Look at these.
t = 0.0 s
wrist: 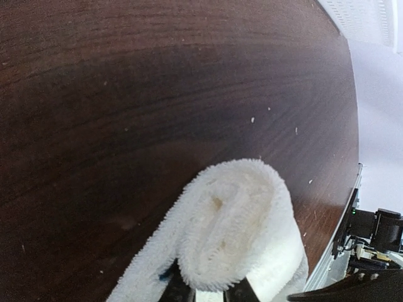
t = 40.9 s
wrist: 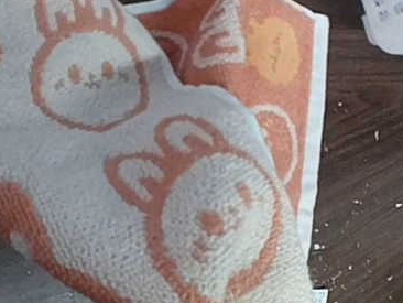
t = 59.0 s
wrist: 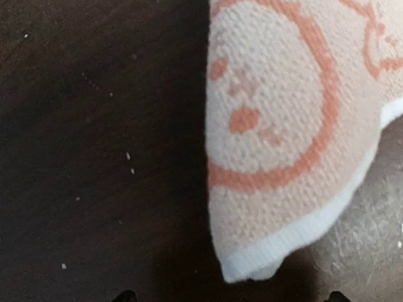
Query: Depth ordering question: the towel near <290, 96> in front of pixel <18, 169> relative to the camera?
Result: Yes.
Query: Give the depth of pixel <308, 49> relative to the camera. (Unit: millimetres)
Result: 65
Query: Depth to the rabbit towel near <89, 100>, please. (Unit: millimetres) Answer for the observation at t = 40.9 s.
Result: 125
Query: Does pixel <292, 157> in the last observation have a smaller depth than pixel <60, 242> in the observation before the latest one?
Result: Yes.
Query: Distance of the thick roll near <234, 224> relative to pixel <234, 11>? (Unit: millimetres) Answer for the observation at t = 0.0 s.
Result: 123
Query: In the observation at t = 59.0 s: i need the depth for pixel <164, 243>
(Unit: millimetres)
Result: 106
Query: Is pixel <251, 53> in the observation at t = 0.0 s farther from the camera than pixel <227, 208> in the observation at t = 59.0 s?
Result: Yes.
